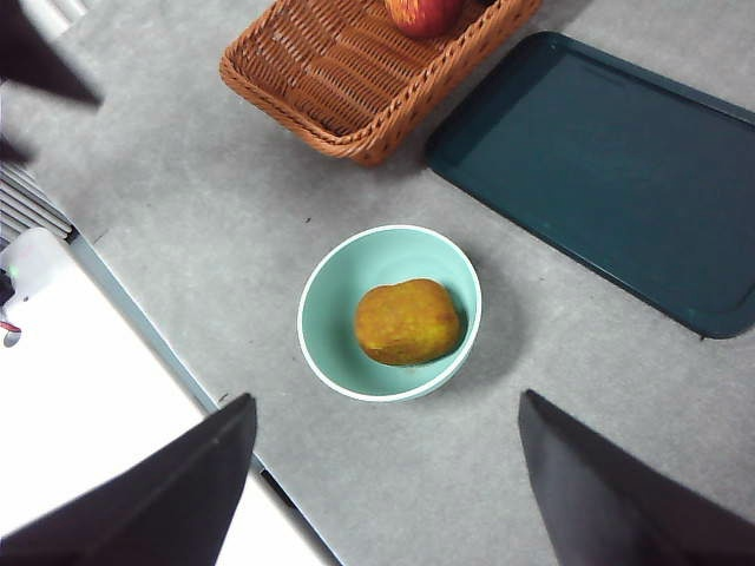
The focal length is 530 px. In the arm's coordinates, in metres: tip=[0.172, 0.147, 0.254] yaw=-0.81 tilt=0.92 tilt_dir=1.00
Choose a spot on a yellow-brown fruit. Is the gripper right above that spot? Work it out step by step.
Yellow-brown fruit: at (409, 322)
Where the gripper would land: (499, 514)
Gap right in the picture ≈ -0.041 m
Gap up in the picture ≈ 0.109 m
Picture right, in the arm's axes = (cos(yaw), sin(yaw)) = (cos(-0.81), sin(-0.81)) = (0.689, -0.724)
Picture up, in the arm's axes = (-sin(yaw), cos(yaw)) = (0.724, 0.689)
Move = gap right · picture right + gap up · picture up = -0.041 · (0.689, -0.724) + 0.109 · (0.724, 0.689) = (0.051, 0.105) m
New position = tip + move = (0.172, 0.147) + (0.051, 0.105) = (0.223, 0.252) m
Length of the move = √(0.051² + 0.105²) = 0.117 m
Lined up (within 0.02 m)? 0.117 ≥ 0.02, so no
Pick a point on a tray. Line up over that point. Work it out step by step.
Tray: at (614, 177)
Where the gripper would land: (499, 514)
Gap right in the picture ≈ 0.105 m
Gap up in the picture ≈ 0.222 m
Picture right, in the arm's axes = (cos(yaw), sin(yaw)) = (cos(-0.81), sin(-0.81)) = (0.689, -0.724)
Picture up, in the arm's axes = (-sin(yaw), cos(yaw)) = (0.724, 0.689)
Move = gap right · picture right + gap up · picture up = 0.105 · (0.689, -0.724) + 0.222 · (0.724, 0.689) = (0.233, 0.077) m
New position = tip + move = (0.172, 0.147) + (0.233, 0.077) = (0.405, 0.224) m
Length of the move = √(0.233² + 0.077²) = 0.245 m
Lined up to begin with (within 0.02 m)? 0.245 ≥ 0.02, so no
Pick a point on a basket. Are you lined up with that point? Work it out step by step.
Basket: at (343, 71)
Where the gripper would land: (499, 514)
Gap right in the picture ≈ -0.104 m
Gap up in the picture ≈ 0.384 m
Picture right, in the arm's axes = (cos(yaw), sin(yaw)) = (cos(-0.81), sin(-0.81)) = (0.689, -0.724)
Picture up, in the arm's axes = (-sin(yaw), cos(yaw)) = (0.724, 0.689)
Move = gap right · picture right + gap up · picture up = -0.104 · (0.689, -0.724) + 0.384 · (0.724, 0.689) = (0.206, 0.340) m
New position = tip + move = (0.172, 0.147) + (0.206, 0.340) = (0.378, 0.487) m
Length of the move = √(0.206² + 0.340²) = 0.398 m
Lined up (within 0.02 m)? 0.398 ≥ 0.02, so no
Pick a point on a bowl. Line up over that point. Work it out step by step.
Bowl: at (325, 320)
Where the gripper would land: (499, 514)
Gap right in the picture ≈ -0.103 m
Gap up in the picture ≈ 0.122 m
Picture right, in the arm's axes = (cos(yaw), sin(yaw)) = (cos(-0.81), sin(-0.81)) = (0.689, -0.724)
Picture up, in the arm's axes = (-sin(yaw), cos(yaw)) = (0.724, 0.689)
Move = gap right · picture right + gap up · picture up = -0.103 · (0.689, -0.724) + 0.122 · (0.724, 0.689) = (0.017, 0.159) m
New position = tip + move = (0.172, 0.147) + (0.017, 0.159) = (0.189, 0.306) m
Length of the move = √(0.017² + 0.159²) = 0.160 m
Lined up to begin with (within 0.02 m)? 0.160 ≥ 0.02, so no
